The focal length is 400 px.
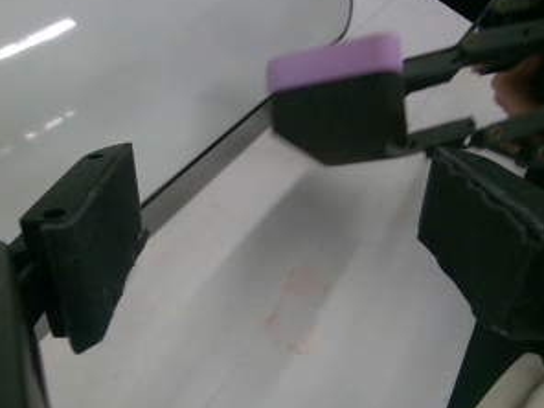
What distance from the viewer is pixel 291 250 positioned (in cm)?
24.4

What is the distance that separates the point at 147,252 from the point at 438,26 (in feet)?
1.33

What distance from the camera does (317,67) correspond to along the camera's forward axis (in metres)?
0.15

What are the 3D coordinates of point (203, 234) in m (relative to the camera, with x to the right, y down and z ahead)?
(-0.040, 0.018, 0.230)

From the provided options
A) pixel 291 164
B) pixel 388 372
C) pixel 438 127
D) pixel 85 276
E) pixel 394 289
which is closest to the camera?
pixel 85 276

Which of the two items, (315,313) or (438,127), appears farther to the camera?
(315,313)

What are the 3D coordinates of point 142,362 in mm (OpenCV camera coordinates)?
(-62, 76, 187)

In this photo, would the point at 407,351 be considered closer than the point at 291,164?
Yes

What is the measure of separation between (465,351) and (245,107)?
0.668ft

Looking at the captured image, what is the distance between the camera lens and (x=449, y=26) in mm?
451

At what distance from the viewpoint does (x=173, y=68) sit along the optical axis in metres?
0.21

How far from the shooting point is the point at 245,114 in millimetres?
248

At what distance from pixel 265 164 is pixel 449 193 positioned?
180 mm

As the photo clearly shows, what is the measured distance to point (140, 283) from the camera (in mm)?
204

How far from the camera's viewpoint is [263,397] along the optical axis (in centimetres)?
19.7

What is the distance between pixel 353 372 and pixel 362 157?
11.9cm

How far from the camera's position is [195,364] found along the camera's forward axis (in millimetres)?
194
